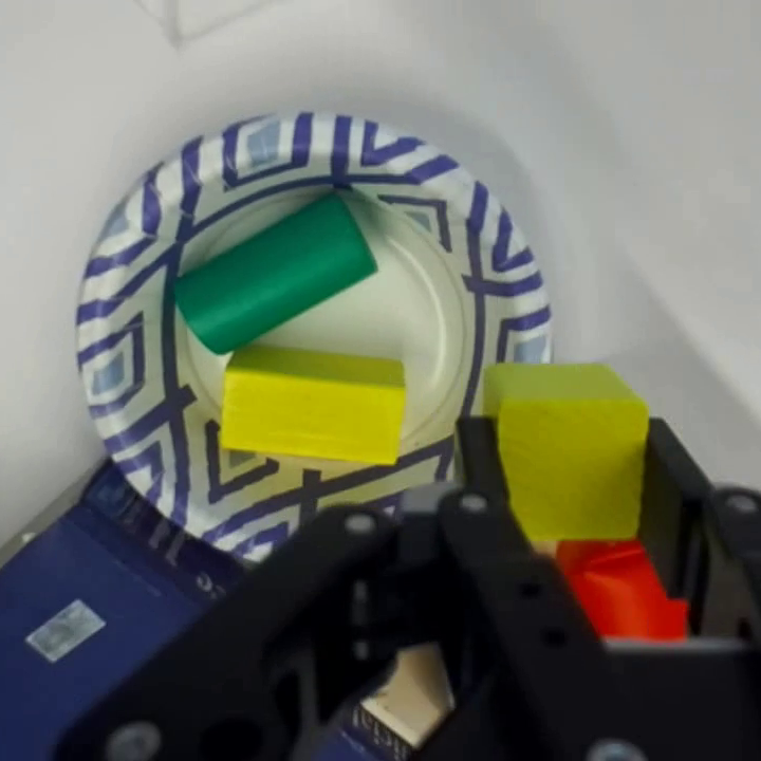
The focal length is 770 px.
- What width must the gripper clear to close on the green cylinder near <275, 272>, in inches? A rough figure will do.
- To grasp the green cylinder near <275, 272>, the gripper must open about 1 in.
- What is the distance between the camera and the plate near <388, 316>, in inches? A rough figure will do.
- The camera sees the plate near <388, 316> at a depth of 11 in.
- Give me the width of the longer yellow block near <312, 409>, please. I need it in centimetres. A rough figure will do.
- The real-world width of the longer yellow block near <312, 409> is close to 4 cm.
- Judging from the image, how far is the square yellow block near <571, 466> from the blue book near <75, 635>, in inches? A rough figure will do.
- The direct distance between the square yellow block near <571, 466> and the blue book near <75, 635> works out to 7 in.
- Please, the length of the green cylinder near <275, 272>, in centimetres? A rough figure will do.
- Measured along its longest side, the green cylinder near <275, 272> is about 6 cm.
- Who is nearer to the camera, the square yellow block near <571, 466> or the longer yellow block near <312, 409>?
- Of the square yellow block near <571, 466> and the longer yellow block near <312, 409>, the shallower in depth is the square yellow block.
